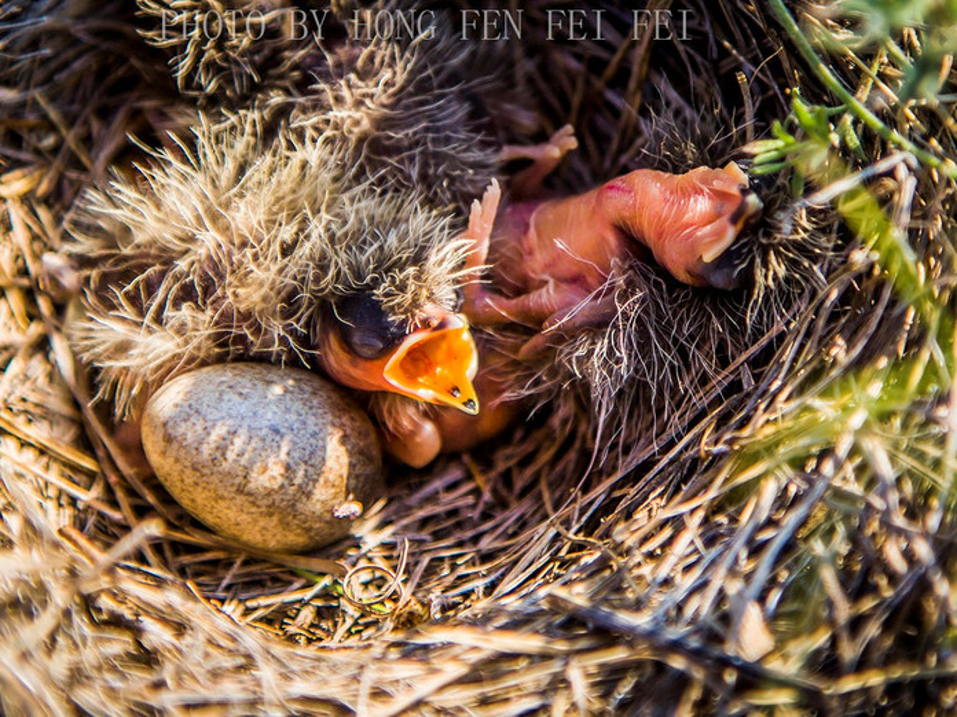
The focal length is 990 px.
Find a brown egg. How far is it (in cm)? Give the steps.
Pixel: (264, 455)
Endpoints: (146, 414), (380, 491)
Size in pixels = √((380 − 146)² + (491 − 414)²) = 246 px
Real size ≈ 2.2 cm
Distance from the camera = focal length × real size ÷ size in pixels = 990 × 2.2 ÷ 246 = 8.9 cm
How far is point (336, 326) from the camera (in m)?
0.092
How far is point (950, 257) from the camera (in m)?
0.082
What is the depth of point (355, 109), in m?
0.098
